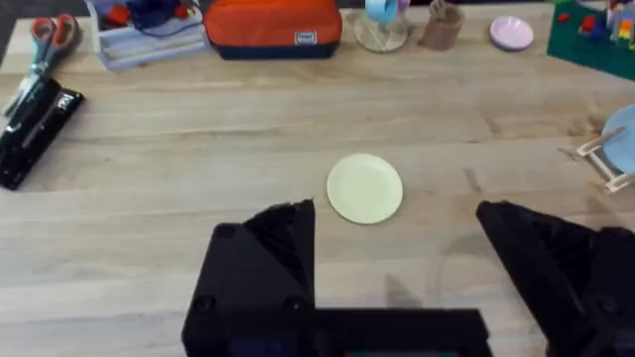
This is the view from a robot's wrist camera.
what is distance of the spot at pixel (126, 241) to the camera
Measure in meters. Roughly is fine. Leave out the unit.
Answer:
0.51
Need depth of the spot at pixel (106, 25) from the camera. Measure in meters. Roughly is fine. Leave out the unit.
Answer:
0.64
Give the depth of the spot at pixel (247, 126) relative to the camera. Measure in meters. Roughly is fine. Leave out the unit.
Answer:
0.60
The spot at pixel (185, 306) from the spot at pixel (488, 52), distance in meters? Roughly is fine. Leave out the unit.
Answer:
0.67
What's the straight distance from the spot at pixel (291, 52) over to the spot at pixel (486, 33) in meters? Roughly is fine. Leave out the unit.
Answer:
0.38
